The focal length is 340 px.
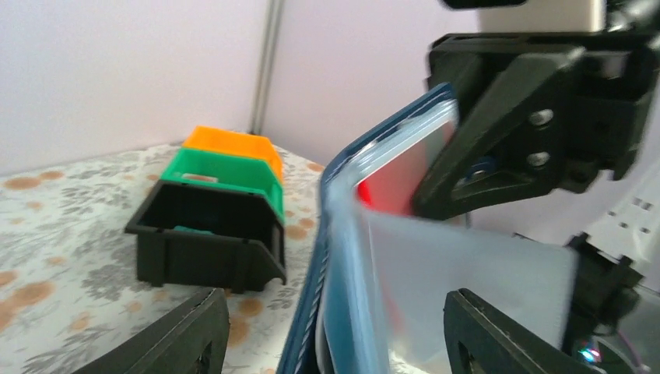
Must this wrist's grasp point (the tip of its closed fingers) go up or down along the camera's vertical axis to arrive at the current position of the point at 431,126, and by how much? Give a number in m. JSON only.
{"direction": "up", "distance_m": 0.057}

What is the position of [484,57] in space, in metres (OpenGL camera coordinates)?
(0.070, 0.059, -0.154)

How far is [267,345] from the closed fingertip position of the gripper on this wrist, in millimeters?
300

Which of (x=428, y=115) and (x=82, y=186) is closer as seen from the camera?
(x=428, y=115)

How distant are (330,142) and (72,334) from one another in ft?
2.206

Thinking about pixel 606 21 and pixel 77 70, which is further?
pixel 77 70

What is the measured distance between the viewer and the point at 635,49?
12.7cm

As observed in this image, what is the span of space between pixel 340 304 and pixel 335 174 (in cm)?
4.1

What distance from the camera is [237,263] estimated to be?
1.255 ft

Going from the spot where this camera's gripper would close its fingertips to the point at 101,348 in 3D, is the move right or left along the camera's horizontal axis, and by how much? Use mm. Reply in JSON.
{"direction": "left", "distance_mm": 215}

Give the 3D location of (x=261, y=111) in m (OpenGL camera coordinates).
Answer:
(-0.196, 0.209, -0.951)

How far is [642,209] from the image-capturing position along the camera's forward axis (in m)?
0.374

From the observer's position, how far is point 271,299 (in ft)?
1.354

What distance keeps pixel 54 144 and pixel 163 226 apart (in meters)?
0.273

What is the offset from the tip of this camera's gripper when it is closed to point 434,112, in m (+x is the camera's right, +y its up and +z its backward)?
(0.039, 0.063, -0.036)

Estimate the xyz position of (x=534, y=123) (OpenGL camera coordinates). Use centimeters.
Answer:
(8.7, 2.7, -14.3)

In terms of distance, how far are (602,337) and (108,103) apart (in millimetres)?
877

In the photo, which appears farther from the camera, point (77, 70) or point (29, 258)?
point (77, 70)

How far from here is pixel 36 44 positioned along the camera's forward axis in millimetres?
472

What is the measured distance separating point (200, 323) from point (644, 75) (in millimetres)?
176

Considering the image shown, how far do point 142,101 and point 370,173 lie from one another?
0.670 metres

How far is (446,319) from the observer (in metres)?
0.094

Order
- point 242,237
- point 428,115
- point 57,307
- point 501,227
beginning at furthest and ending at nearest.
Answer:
point 501,227 → point 242,237 → point 57,307 → point 428,115

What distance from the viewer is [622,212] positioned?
38.8 cm

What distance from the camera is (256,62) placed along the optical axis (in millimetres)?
881

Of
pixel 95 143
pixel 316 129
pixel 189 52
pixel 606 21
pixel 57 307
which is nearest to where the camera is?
pixel 606 21

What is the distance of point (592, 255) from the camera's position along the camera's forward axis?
397 millimetres
